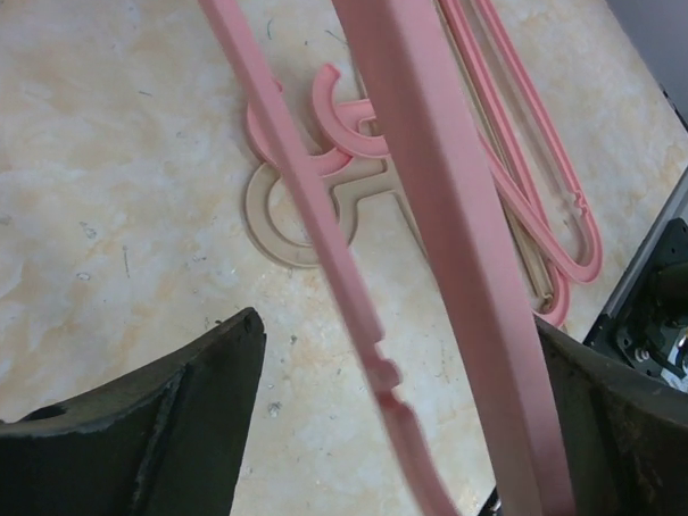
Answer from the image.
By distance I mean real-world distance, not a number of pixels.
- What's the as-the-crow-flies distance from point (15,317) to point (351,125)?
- 229 mm
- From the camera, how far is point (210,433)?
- 107 mm
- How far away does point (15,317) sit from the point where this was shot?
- 257 mm
